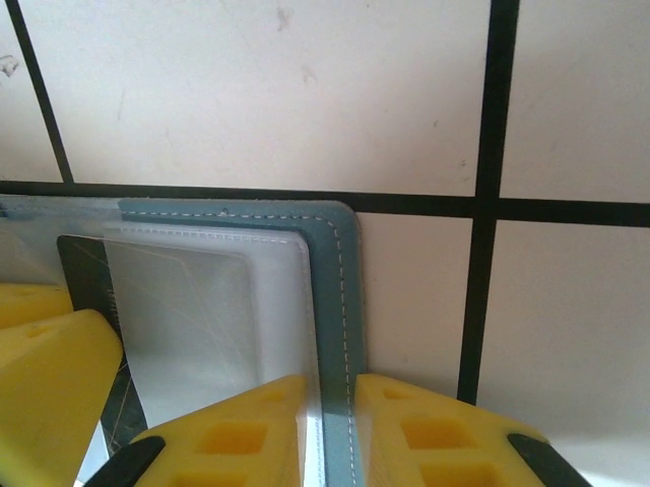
Q: Estimate the real-world distance between the point at (62, 381) and the point at (216, 418). (in centimeters)
A: 4.2
Q: How far does the point at (258, 444) lie from the point of view of this shot in centimeters?
A: 7.0
Q: camera to the point at (216, 418) distance pls
(in centimeters)
A: 7.0
Q: Please report the distance between the lens and the point at (392, 414). (in centimeters)
A: 7.0
Q: How far away does the point at (537, 312) sit from the point where this was shot in centimeters?
A: 7.4
Q: What's the distance from my viewpoint to the point at (62, 381) in centimeters?
A: 8.7
